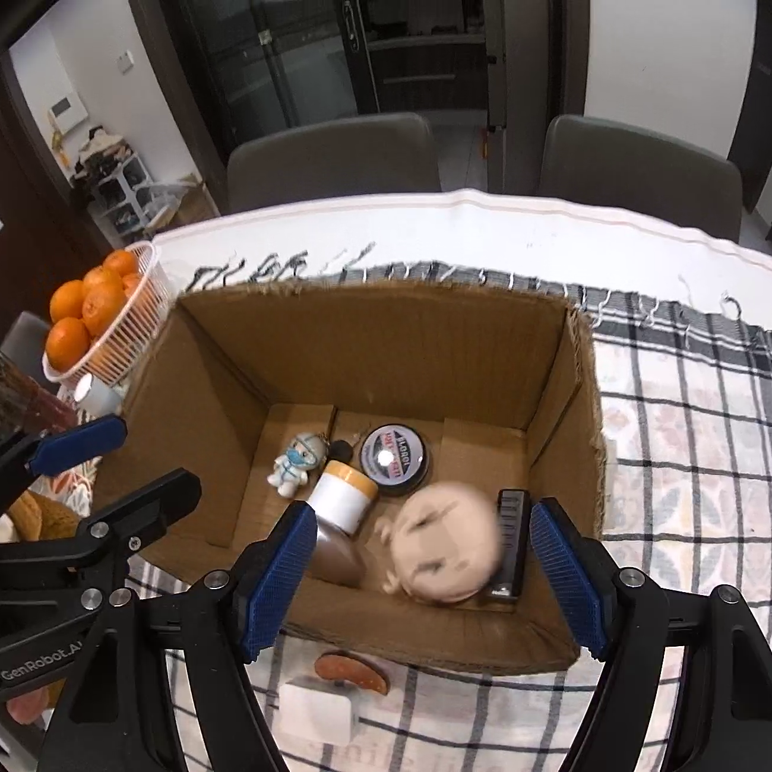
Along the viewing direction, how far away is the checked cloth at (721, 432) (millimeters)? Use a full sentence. Along the camera's viewing axis, the checked cloth at (721, 432) is 255 mm out.
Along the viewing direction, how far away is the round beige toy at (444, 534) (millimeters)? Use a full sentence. Along the camera's viewing axis, the round beige toy at (444, 534) is 200 mm out.
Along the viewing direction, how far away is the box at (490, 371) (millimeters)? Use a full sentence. Along the camera's viewing axis, the box at (490, 371) is 208 mm out.
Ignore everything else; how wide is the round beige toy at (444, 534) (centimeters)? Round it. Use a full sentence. The span of the round beige toy at (444, 534) from edge to edge is 6 cm.
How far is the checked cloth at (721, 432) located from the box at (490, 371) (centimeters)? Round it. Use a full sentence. The Euclidean distance from the checked cloth at (721, 432) to the box at (490, 371) measures 25 cm.
